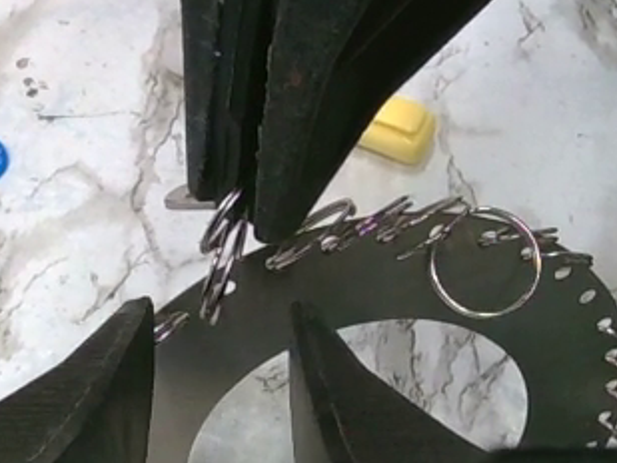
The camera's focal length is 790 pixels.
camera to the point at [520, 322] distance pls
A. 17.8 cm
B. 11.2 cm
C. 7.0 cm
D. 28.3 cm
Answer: A. 17.8 cm
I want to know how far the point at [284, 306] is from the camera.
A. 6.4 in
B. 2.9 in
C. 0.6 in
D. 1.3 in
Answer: A. 6.4 in
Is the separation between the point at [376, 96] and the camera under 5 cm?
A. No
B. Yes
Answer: A. No
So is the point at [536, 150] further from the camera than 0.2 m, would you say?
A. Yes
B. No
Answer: A. Yes
